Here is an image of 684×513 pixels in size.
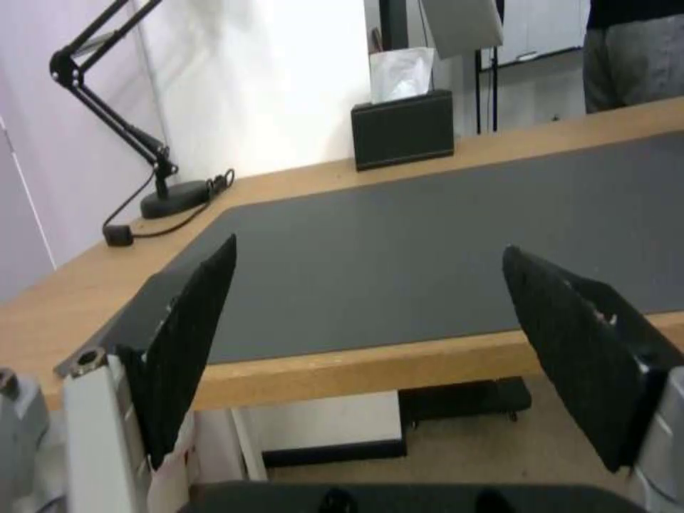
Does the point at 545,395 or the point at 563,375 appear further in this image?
the point at 545,395

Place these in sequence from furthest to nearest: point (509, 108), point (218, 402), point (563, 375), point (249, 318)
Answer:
point (509, 108) → point (249, 318) → point (218, 402) → point (563, 375)

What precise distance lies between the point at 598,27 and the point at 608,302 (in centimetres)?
133.2

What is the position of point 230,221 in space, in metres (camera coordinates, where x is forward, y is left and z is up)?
(0.576, 0.183, 0.047)

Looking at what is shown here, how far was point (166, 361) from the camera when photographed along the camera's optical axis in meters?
0.085

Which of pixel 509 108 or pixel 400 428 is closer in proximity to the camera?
pixel 400 428

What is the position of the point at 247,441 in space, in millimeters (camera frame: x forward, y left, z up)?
(1139, 306, -449)

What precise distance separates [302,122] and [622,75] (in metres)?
0.940

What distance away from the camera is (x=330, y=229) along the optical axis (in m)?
0.473

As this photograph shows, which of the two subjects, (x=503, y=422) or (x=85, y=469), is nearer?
(x=85, y=469)

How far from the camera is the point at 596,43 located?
3.546ft

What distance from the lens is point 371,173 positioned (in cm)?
67.2

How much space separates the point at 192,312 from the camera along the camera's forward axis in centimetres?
9.8

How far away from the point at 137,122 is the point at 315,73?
1.468 feet

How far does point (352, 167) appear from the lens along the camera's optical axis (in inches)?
29.49

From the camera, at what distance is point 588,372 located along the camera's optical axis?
8.7cm

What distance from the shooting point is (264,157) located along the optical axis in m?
0.872

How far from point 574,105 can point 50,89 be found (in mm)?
3137

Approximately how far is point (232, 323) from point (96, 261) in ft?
1.152

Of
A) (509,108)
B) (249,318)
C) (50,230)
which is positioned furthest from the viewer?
(509,108)

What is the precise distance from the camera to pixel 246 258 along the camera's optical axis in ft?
1.445

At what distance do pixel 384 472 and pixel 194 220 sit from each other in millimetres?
873

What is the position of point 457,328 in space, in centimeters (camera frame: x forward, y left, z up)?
(26.2, -8.8, -3.9)
